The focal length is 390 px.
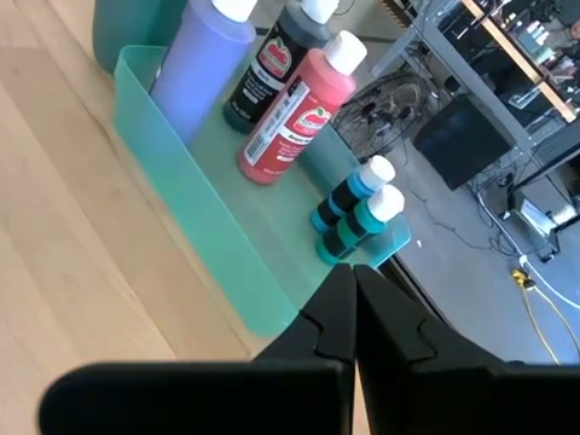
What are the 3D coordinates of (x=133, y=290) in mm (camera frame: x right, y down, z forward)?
(-108, 51, 280)

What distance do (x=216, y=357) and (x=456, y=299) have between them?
1966 millimetres

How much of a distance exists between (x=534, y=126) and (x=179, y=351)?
120.90 inches

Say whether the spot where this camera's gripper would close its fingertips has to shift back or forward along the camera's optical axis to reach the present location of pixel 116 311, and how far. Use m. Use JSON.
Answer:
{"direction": "forward", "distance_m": 0.158}

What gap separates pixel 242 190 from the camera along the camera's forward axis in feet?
1.278

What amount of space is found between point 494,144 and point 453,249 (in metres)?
0.792

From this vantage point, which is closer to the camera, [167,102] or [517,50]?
[167,102]

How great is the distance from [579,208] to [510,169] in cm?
66.8

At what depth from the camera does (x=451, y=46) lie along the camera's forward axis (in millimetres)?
2701

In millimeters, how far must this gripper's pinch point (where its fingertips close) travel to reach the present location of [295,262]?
268

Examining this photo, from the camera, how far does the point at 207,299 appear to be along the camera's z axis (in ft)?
1.005

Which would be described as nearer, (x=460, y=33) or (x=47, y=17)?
(x=47, y=17)

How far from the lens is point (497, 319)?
2.101 metres

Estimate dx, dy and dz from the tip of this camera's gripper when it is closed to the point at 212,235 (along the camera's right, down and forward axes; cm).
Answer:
(-7.6, -0.5, 19.0)

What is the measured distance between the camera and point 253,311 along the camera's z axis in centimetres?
29.6

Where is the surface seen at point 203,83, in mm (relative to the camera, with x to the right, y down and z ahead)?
(-62, -97, 288)

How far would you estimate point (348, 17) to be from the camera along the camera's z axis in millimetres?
3431

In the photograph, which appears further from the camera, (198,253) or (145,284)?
(198,253)

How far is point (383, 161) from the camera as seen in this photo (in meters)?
0.366

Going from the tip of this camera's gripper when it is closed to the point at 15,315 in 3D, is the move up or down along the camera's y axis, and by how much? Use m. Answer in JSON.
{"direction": "down", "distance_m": 0.039}

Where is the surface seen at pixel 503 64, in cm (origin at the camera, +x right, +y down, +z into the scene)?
(156.9, -112.5, 275.0)

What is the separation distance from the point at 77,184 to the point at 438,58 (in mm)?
3036

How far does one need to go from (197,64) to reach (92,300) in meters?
0.173

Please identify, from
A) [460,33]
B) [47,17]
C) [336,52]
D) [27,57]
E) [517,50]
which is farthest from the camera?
[460,33]

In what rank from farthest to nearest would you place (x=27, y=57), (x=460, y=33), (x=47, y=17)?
(x=460, y=33) > (x=47, y=17) > (x=27, y=57)

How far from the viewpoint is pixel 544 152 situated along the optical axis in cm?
302.0

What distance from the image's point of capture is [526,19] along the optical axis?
8.830 feet
